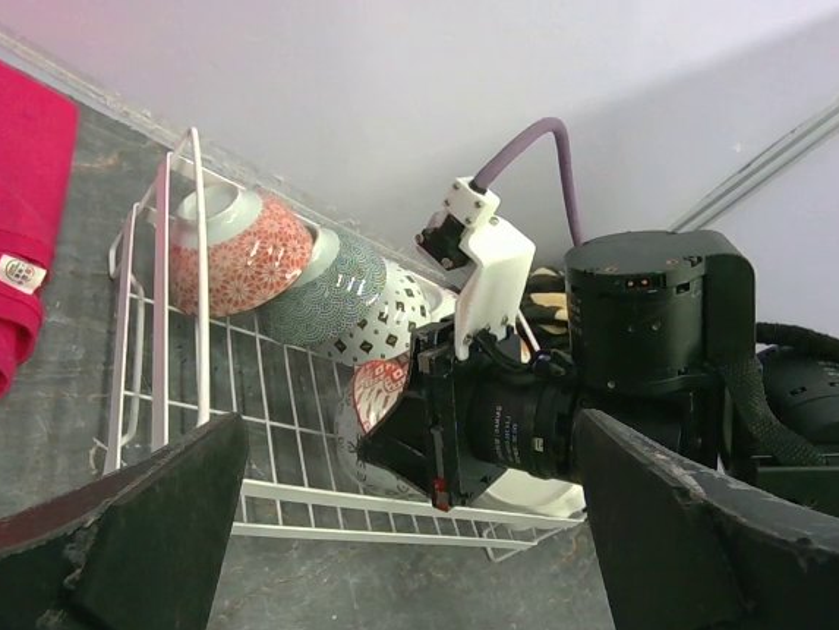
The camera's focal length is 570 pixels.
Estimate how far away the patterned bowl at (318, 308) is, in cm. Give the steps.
Physical span ≈ 10.3 cm
Edge pixels: (289, 343), (366, 242)
Span in the image = √((366 − 289)² + (343 − 242)²) = 127 px
Depth = focal length × physical span ÷ span in the image = 570 × 10.3 ÷ 127 = 46.2 cm
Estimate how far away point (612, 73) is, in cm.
66.5
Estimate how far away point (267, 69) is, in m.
0.566
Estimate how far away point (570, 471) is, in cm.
26.6
